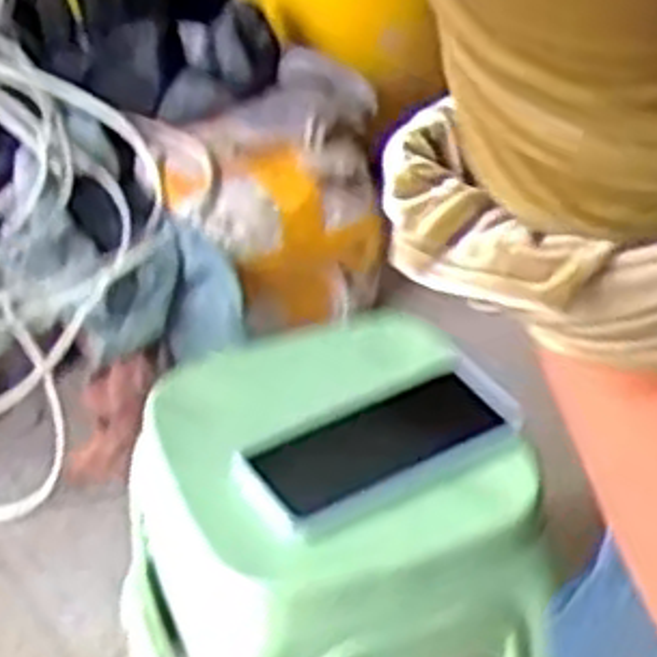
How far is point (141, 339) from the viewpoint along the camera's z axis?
3.882 feet

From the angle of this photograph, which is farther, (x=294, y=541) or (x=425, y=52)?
(x=425, y=52)

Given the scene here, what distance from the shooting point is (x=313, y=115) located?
124.1 cm

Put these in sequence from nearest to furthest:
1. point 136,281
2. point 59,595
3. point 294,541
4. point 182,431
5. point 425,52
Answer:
point 294,541
point 182,431
point 59,595
point 136,281
point 425,52

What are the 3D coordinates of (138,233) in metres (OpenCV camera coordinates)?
(-0.176, -0.087, 1.211)

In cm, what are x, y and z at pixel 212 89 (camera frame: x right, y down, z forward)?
(-11.9, -24.2, 134.1)

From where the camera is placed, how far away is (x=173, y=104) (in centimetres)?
135.5

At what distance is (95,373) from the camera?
116.1 cm

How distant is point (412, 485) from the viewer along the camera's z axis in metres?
0.77

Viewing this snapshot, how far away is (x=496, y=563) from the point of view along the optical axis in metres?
0.76

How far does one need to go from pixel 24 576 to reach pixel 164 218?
0.35 meters

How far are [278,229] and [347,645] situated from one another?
54.4 cm

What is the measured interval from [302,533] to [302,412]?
11.5cm

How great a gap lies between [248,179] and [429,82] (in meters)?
0.24

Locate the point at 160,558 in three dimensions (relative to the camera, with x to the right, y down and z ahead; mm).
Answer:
(-113, 154, 865)

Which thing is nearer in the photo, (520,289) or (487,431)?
(520,289)

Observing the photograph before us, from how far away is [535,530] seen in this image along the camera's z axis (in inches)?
30.28

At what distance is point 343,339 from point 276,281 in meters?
0.31

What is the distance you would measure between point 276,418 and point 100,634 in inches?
12.41

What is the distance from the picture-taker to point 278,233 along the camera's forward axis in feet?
3.96

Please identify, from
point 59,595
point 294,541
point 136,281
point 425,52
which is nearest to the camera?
point 294,541

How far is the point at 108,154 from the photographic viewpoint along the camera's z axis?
1.28 metres

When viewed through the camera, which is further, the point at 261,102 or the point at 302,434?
the point at 261,102
